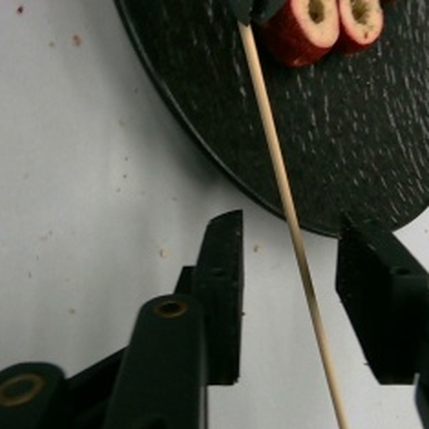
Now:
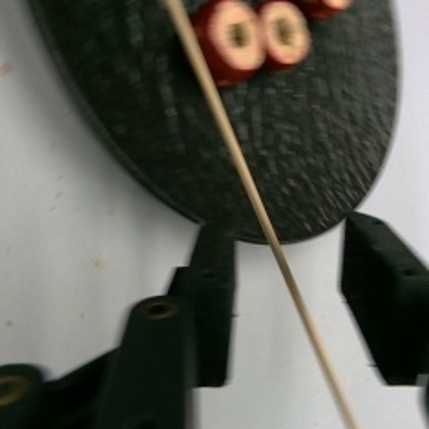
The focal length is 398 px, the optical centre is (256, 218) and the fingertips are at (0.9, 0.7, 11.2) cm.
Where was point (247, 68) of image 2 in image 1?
[323, 45]
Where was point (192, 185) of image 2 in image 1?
[264, 170]
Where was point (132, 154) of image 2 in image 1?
[204, 132]
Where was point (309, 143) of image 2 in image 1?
[377, 133]
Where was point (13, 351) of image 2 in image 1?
[75, 341]
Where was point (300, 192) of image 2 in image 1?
[370, 184]
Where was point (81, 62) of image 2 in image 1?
[156, 32]
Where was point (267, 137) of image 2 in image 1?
[337, 124]
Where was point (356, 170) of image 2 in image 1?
[427, 164]
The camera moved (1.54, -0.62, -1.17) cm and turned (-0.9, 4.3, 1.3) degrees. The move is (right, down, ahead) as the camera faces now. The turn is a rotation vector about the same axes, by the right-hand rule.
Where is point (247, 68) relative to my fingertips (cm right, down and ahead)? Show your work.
In image 1: (323, 45)
Lens distortion: small
Without the rotation = (323, 45) rotated by (0.9, -4.3, -1.3) degrees = (289, 38)
Disparity in x = 289 - 247 = 42 px
Pixels from centre = 289 - 256 = 33 px
Depth = (focal length · move right - pixels from centre · move ahead) / disparity = (398 · 1.54 - 33 · (-1.17)) / 42 = (612.92 - (-38.61)) / 42 = 651.53 / 42 = 15.5 cm
Right of the camera = (x - centre x) · depth / focal length = (247 - 256) · 15.5 / 398 = -0.4 cm
Down from the camera = (y - centre y) · depth / focal length = (68 - 218) · 15.5 / 398 = -5.8 cm
Offset = (right, down, depth) - fingertips = (-0.4, -5.8, 15.5) - (0.9, 0.7, 11.2) = (-1.3, -6.5, 4.3) cm
Between the fingers? no
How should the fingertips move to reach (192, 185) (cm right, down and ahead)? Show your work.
In image 1: (264, 170)
Lens distortion: small
Without the rotation = (264, 170) rotated by (0.9, -4.3, -1.3) degrees = (233, 164)
Disparity in x = 233 - 192 = 41 px
Pixels from centre = 233 - 256 = -23 px
Depth = (focal length · move right - pixels from centre · move ahead) / disparity = (398 · 1.54 - (-23) · (-1.17)) / 41 = (612.92 - 26.91) / 41 = 586.01 / 41 = 14.3 cm
Right of the camera = (x - centre x) · depth / focal length = (192 - 256) · 14.3 / 398 = -2.3 cm
Down from the camera = (y - centre y) · depth / focal length = (185 - 218) · 14.3 / 398 = -1.2 cm
Offset = (right, down, depth) - fingertips = (-2.3, -1.2, 14.3) - (0.9, 0.7, 11.2) = (-3.2, -1.9, 3.1) cm
Between the fingers? no
